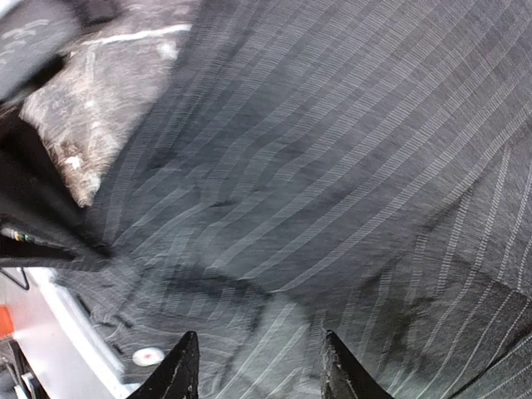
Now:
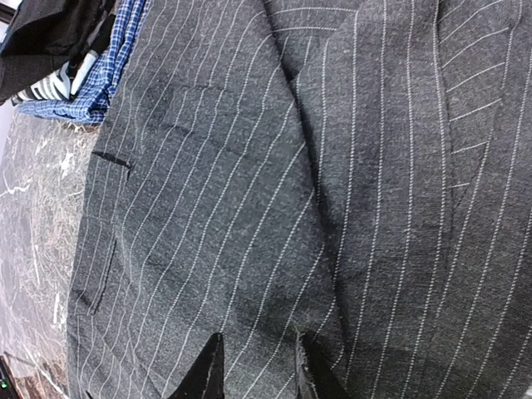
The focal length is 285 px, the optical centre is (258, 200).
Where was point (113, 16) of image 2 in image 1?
out of view
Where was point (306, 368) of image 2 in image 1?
on the gripper
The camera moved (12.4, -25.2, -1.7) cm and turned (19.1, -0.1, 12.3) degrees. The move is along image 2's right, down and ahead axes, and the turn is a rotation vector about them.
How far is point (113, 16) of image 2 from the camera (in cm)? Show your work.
Same point in image 1: out of view, so can't triangulate
Depth by eye: about 18.5 cm
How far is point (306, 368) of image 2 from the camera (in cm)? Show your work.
Same point in image 1: it moves with the camera, so can't triangulate
Depth by eye: about 7.0 cm
